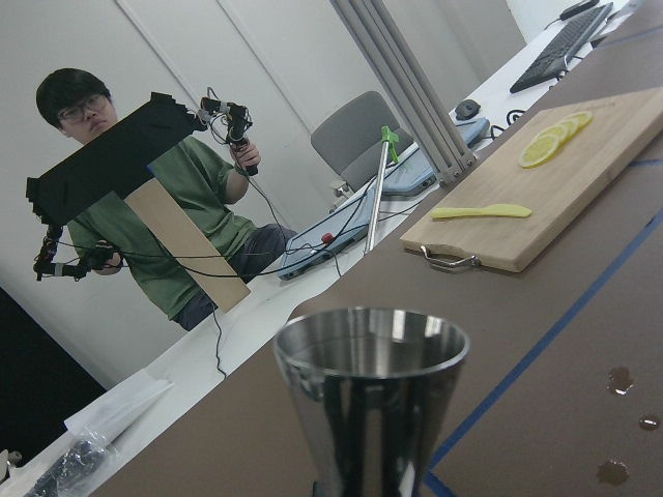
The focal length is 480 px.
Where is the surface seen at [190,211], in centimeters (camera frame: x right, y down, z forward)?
(-47.7, -13.3, 161.9)

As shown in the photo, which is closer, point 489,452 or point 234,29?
point 489,452

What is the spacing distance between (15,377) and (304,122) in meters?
1.876

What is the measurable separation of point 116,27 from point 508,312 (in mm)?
2479

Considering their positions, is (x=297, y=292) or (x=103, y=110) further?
(x=103, y=110)

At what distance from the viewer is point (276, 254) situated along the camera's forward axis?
154.0 cm

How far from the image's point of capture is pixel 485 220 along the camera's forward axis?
1.949ft

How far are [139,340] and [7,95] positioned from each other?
1283 millimetres

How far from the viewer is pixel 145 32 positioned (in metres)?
2.351

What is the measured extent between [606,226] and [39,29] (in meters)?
2.540

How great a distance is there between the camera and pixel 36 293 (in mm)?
2251

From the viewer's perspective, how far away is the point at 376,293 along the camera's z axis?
2.115ft

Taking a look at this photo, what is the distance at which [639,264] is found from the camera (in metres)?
0.404

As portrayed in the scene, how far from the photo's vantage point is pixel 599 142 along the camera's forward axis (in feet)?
1.901

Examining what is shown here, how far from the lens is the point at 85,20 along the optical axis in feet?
7.381

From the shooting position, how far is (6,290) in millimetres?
2198

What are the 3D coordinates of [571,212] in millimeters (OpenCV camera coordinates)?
(253, -41, 510)

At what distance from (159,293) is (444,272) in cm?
128.7

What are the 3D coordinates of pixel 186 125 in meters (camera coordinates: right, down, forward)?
(-0.368, -0.319, 1.222)

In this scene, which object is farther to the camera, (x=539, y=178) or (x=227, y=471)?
(x=539, y=178)

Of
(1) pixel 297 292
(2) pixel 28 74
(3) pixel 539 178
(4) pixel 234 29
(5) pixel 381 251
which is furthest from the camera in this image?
(4) pixel 234 29

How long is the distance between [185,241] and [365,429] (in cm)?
114.6

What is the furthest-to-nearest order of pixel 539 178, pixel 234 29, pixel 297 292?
pixel 234 29
pixel 297 292
pixel 539 178
